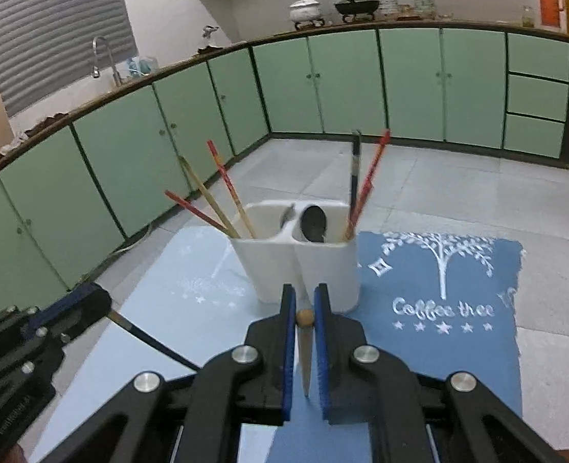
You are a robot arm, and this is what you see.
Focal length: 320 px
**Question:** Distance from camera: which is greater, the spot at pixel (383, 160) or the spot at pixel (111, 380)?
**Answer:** The spot at pixel (383, 160).

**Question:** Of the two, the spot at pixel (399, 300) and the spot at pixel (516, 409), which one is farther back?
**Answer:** The spot at pixel (399, 300).

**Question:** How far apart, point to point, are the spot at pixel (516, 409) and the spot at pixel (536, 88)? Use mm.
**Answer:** ~1684 millimeters.

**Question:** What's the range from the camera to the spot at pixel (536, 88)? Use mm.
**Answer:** ~1122 millimeters.

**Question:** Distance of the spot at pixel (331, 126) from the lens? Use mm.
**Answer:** ~2060 millimeters.

